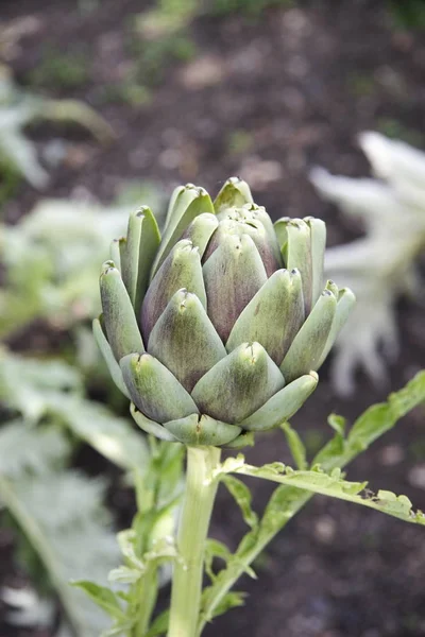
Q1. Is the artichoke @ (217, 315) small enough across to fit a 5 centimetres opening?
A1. No

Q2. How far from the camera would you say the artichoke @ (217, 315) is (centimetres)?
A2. Around 44.7 centimetres

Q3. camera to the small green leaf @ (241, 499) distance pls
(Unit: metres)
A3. Around 0.508 metres

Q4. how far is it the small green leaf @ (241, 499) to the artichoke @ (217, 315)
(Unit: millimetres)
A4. Around 99 millimetres

